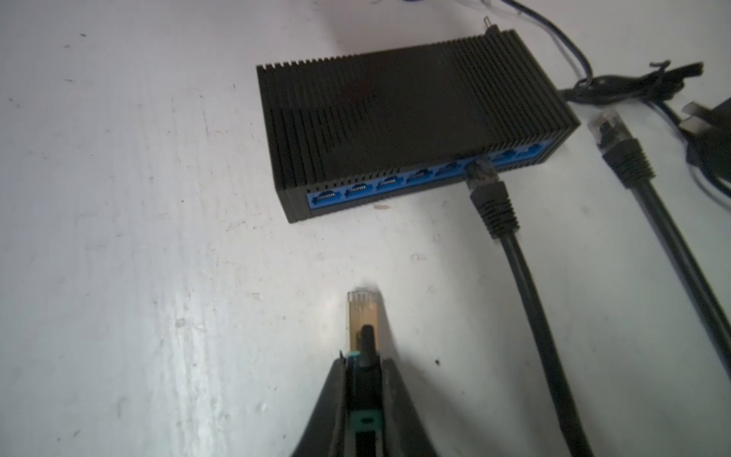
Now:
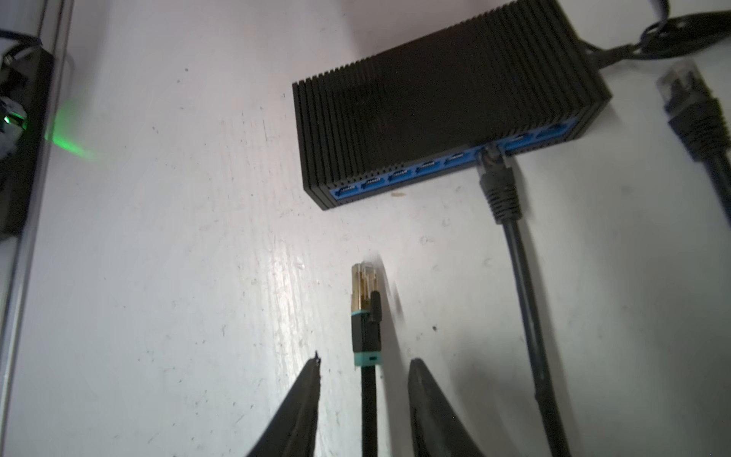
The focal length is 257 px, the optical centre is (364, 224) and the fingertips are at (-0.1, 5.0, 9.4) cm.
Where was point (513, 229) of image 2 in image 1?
[512, 242]
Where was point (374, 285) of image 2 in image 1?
[368, 317]
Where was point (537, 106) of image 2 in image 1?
[523, 124]
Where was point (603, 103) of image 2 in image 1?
[573, 129]
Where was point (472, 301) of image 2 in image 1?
[474, 326]
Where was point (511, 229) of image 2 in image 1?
[511, 243]
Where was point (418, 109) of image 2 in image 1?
[411, 114]
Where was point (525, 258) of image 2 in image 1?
[528, 273]
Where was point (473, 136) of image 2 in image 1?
[468, 146]
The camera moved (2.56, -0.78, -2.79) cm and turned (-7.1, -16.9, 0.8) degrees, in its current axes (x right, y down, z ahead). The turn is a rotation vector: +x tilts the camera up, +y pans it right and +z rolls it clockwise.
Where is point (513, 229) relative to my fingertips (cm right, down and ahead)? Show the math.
In image 1: (512, 242)
Lens distortion: small
Corrected for the turn = (512, 242) rotated by (7.1, 16.9, -0.8) degrees = (638, 207)
Shift in x = 638 - 513 = 125 px
Pixels from centre = 638 - 364 = 274 px
Depth = (focal length * move right - pixels from centre * move ahead) / shift = (257 * 2.56 - 274 * (-2.79)) / 125 = (657.92 - (-764.46)) / 125 = 1422.38 / 125 = 11.4 cm
Right of the camera = (x - centre x) * depth / focal length = (513 - 364) * 11.4 / 257 = 6.6 cm
Down from the camera = (y - centre y) * depth / focal length = (229 - 224) * 11.4 / 257 = 0.2 cm
From the fingertips = (right, down, depth) - fingertips = (6.6, 0.2, 11.4) - (-0.1, 5.0, 9.4) = (6.7, -4.8, 2.0) cm
Between the fingers? no
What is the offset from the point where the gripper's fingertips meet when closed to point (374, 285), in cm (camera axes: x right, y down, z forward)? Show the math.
In image 1: (368, 317)
Lens distortion: small
Corrected for the turn = (368, 317) rotated by (7.1, 16.9, -0.8) degrees = (446, 285)
Shift in x = 446 - 374 = 72 px
Pixels from centre = 446 - 364 = 82 px
Depth = (focal length * move right - pixels from centre * move ahead) / shift = (257 * 2.56 - 82 * (-2.79)) / 72 = (657.92 - (-228.78)) / 72 = 886.7 / 72 = 12.3 cm
Right of the camera ≈ 0.5 cm
Down from the camera ≈ 2.7 cm
From the fingertips = (right, down, depth) - fingertips = (0.5, 2.7, 12.3) - (-0.1, 5.0, 9.4) = (0.6, -2.3, 2.9) cm
Between the fingers? no
